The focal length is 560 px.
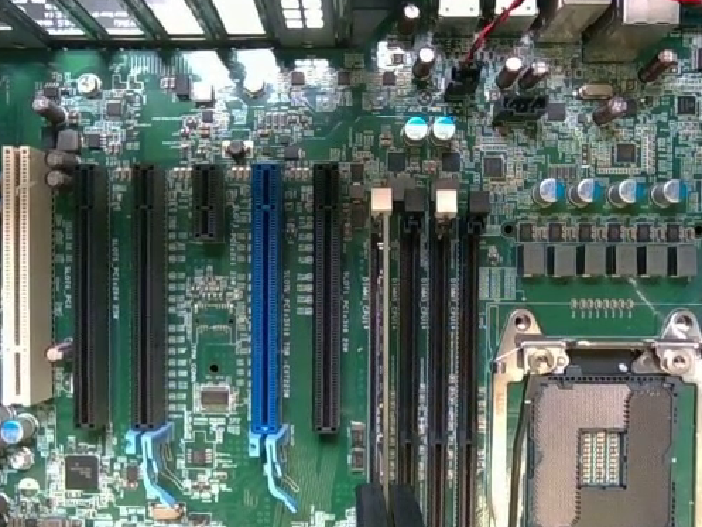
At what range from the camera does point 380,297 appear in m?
0.192

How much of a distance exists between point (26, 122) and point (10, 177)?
0.027 meters

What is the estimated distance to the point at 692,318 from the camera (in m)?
0.193

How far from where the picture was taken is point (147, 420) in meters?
0.187

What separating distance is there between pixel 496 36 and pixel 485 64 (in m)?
0.010

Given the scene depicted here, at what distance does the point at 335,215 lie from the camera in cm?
18.8

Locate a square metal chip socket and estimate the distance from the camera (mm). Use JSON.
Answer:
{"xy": [602, 464], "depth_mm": 190}

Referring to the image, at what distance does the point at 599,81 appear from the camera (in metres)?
0.197

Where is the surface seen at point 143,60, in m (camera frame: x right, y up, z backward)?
(-0.073, 0.072, -0.198)

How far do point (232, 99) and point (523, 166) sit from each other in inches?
4.11

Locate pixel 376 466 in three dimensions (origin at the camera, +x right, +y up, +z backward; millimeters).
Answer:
(9, -71, -192)

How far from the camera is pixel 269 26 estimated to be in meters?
0.184

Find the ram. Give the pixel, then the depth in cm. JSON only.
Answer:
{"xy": [380, 358], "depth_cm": 19.2}

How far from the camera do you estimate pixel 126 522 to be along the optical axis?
0.190 metres

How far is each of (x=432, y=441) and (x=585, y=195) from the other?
0.098m

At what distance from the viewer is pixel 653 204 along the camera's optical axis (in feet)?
0.640
